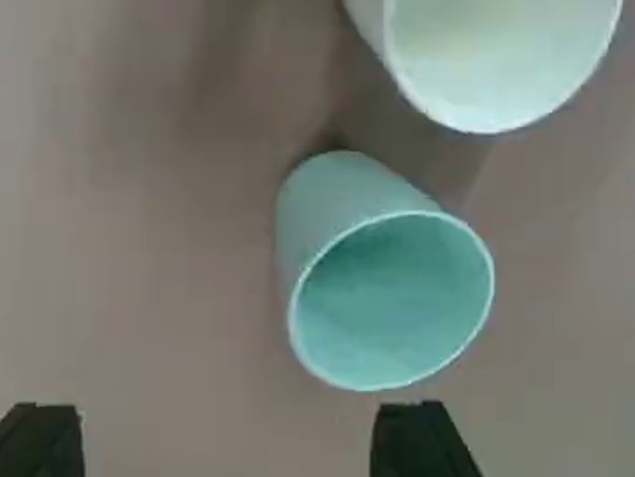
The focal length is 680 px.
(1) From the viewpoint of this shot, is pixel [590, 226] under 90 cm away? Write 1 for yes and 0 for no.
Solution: 1
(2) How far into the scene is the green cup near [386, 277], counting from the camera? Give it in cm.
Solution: The depth is 30.2 cm.
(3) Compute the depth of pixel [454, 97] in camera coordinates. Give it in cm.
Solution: 24.0 cm or so.
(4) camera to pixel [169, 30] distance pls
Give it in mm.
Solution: 261 mm from the camera.
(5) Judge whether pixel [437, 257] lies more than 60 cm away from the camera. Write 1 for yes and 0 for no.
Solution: 0
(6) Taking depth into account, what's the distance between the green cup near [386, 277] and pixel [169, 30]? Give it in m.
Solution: Just about 0.138 m.
